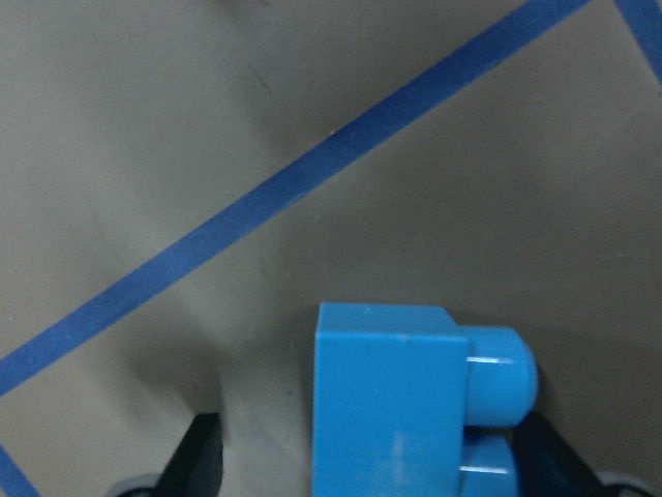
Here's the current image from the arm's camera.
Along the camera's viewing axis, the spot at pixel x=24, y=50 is 0.140 m out.
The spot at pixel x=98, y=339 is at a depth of 0.151 m.
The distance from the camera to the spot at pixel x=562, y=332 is 0.148 m.
